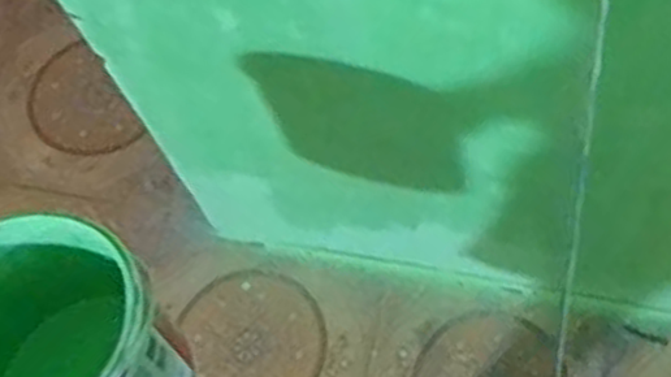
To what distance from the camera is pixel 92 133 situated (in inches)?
66.09

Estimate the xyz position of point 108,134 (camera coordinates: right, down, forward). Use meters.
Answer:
(-0.412, -0.104, 1.664)

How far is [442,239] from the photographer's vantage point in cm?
128.4

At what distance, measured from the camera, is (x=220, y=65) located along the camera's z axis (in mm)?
979

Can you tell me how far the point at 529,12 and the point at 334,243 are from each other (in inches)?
32.72

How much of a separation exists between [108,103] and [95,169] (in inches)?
4.97

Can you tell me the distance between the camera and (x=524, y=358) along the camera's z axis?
140.3 cm

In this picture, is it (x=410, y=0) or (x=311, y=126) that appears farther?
(x=311, y=126)

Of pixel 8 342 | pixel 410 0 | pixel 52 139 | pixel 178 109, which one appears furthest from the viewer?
pixel 52 139

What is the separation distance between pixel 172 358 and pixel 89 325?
0.150 m

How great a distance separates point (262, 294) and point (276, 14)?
2.500 feet

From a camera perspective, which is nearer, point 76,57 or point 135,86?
point 135,86

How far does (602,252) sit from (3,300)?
82.9 cm

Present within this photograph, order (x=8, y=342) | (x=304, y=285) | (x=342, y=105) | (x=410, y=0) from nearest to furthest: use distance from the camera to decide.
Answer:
1. (x=410, y=0)
2. (x=8, y=342)
3. (x=342, y=105)
4. (x=304, y=285)

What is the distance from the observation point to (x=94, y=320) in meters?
0.889

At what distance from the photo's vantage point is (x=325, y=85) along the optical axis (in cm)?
94.5

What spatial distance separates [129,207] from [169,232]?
8.9 centimetres

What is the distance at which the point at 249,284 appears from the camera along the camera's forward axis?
1516 mm

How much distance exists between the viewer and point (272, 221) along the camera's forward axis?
1.508m

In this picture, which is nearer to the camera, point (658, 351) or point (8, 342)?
point (8, 342)

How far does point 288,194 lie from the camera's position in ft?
4.207

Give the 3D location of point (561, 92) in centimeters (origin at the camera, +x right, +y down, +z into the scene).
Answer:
(22.1, -9.3, 81.3)

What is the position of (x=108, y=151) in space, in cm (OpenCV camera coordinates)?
(-41.2, -7.3, 166.8)
